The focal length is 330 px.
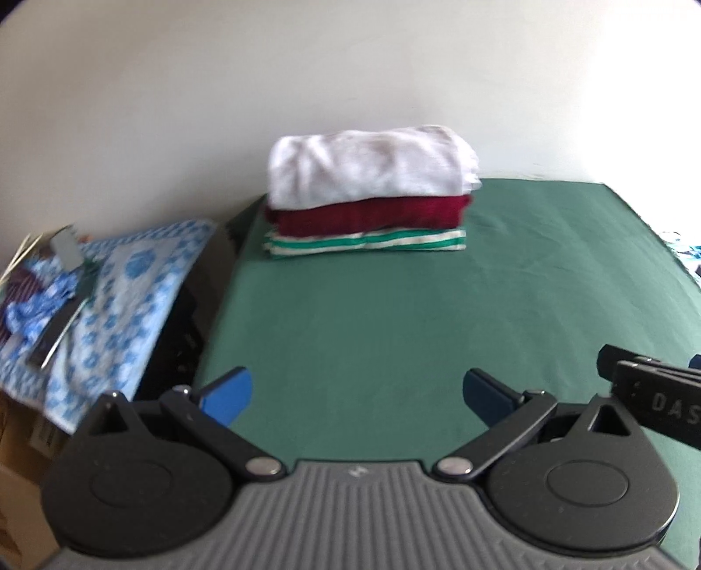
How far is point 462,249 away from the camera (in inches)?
17.17

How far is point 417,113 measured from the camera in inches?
20.02

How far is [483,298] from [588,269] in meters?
0.195

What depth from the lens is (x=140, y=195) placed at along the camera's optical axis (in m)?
0.578

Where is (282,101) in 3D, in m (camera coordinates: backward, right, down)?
(-0.486, -0.132, -0.331)

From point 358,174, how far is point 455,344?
0.223 metres

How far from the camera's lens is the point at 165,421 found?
8.0 centimetres

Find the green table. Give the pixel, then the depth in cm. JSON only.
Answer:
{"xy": [394, 316], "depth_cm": 36.1}

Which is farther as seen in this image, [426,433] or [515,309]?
[515,309]

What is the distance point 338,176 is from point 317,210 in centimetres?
5.3

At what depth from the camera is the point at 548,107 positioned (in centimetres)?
47.7

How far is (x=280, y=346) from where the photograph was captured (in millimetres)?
341

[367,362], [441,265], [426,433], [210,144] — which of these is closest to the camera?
[426,433]

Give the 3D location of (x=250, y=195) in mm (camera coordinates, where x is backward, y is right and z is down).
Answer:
(-608, -217, -192)

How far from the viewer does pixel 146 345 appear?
374 mm

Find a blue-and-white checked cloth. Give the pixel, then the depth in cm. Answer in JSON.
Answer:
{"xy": [118, 303], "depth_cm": 42.3}

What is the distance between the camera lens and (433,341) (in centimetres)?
33.3

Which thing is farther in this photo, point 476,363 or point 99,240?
point 99,240

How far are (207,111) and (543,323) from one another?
63.2cm
